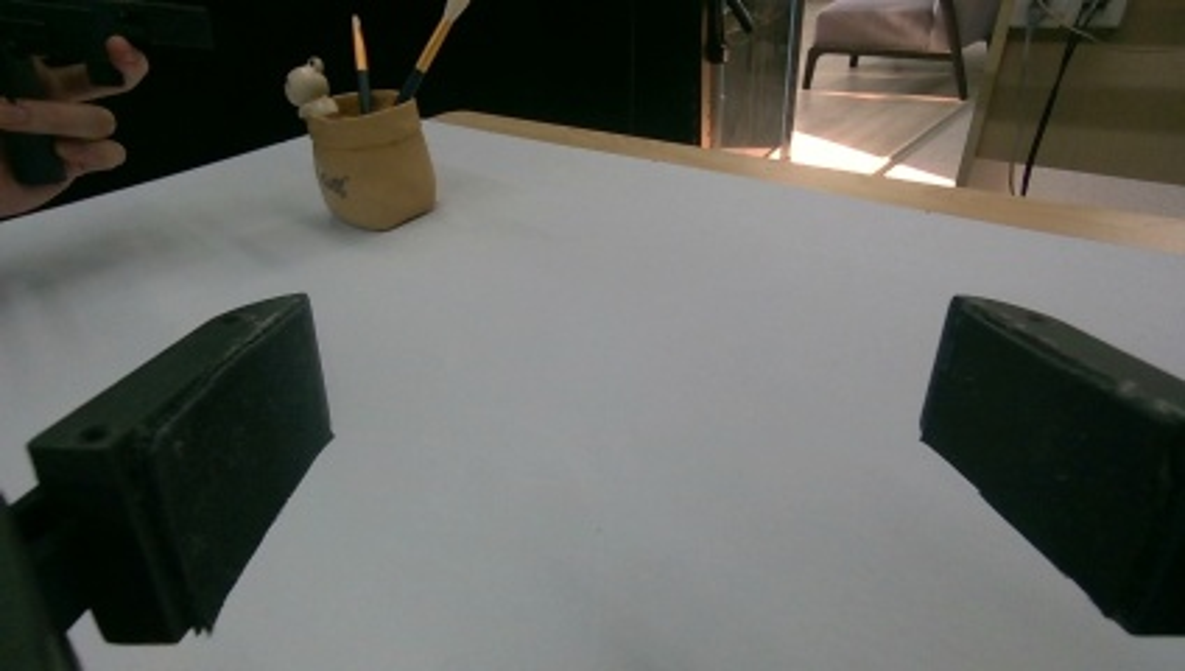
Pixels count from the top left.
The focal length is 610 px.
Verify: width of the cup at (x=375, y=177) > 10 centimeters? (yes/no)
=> No.
